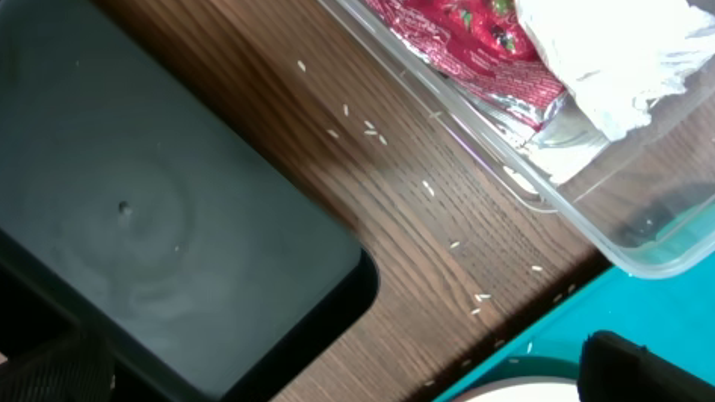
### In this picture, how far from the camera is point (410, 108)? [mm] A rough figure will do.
Relative to the camera, point (410, 108) sits at a depth of 272 mm.

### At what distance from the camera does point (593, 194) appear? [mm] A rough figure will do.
Measured from the camera, point (593, 194) is 282 mm away.

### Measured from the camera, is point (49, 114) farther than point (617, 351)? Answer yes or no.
Yes

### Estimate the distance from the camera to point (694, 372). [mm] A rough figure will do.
The photo places point (694, 372) at a depth of 309 mm.

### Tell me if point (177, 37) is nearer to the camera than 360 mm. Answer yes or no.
Yes

